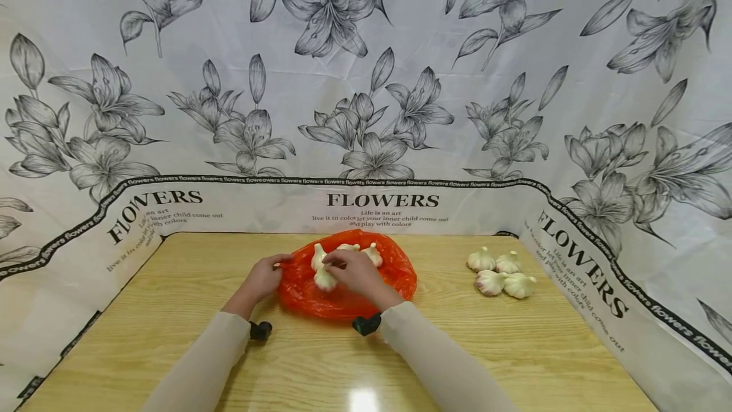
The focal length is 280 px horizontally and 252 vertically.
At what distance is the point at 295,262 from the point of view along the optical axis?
62.0 centimetres

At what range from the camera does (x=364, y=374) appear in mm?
477

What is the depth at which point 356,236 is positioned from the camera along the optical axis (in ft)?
2.286

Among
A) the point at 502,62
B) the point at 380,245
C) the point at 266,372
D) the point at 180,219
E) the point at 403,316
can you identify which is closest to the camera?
the point at 403,316

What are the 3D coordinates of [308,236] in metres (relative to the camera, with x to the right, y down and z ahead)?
(-0.133, 0.096, 0.781)

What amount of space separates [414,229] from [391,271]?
0.666ft

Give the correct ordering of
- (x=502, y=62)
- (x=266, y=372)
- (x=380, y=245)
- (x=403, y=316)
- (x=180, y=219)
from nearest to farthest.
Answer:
(x=403, y=316)
(x=266, y=372)
(x=502, y=62)
(x=380, y=245)
(x=180, y=219)

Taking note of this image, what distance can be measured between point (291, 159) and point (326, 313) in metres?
0.387

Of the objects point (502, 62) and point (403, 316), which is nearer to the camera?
point (403, 316)

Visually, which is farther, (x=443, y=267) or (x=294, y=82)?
(x=443, y=267)

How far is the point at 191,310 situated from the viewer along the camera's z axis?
1.893 feet

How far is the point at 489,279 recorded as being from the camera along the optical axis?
23.99 inches

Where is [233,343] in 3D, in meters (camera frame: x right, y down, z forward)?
(-0.188, 0.238, 0.428)

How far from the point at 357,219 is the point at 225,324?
1.402ft

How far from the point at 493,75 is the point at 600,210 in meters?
0.367

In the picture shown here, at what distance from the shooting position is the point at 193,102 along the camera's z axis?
568 millimetres

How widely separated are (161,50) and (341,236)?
21.54 inches

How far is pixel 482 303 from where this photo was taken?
611 millimetres

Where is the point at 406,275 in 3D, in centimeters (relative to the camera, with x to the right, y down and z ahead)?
(11.3, 17.1, 60.9)

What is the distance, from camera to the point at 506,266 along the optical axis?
66.1 centimetres

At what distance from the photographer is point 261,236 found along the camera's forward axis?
77.8 cm

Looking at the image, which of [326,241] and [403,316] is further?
[326,241]

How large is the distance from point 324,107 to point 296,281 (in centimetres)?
41.7
